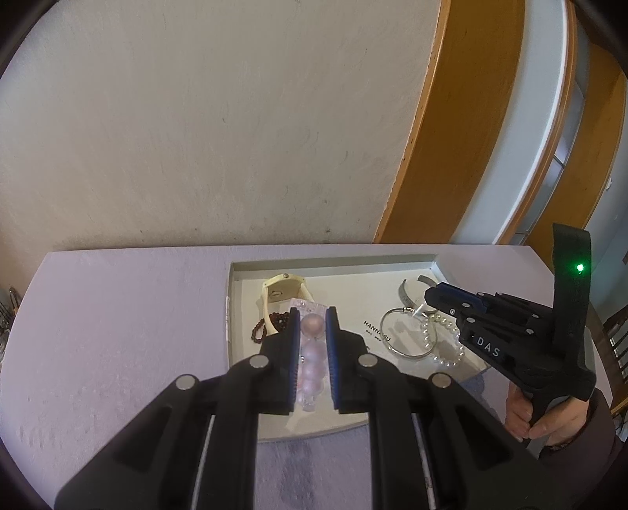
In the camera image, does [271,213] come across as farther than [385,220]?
No

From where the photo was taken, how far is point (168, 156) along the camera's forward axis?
0.23 m

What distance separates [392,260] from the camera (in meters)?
0.32

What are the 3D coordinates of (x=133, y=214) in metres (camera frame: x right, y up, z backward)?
(-0.253, 0.060, -0.269)

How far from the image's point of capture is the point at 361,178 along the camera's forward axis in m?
0.31

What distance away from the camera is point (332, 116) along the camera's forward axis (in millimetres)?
246

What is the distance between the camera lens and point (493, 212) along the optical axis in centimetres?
40.6

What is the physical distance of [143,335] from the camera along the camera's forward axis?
20.0cm

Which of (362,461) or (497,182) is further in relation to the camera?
(497,182)

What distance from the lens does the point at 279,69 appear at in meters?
0.20

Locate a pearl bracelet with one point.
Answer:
[444, 345]

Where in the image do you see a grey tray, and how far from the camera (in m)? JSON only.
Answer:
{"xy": [334, 266], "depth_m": 0.302}

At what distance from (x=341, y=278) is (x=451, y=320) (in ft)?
0.54

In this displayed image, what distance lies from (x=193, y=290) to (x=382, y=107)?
0.31m

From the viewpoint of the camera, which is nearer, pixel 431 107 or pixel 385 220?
pixel 431 107

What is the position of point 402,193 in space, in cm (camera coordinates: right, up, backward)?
(12.8, 9.0, -32.2)

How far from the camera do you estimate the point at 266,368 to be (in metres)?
0.08

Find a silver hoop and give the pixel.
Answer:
(404, 334)

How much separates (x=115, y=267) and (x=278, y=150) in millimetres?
273

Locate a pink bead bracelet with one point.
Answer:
(312, 353)

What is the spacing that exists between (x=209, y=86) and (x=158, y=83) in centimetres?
6.2
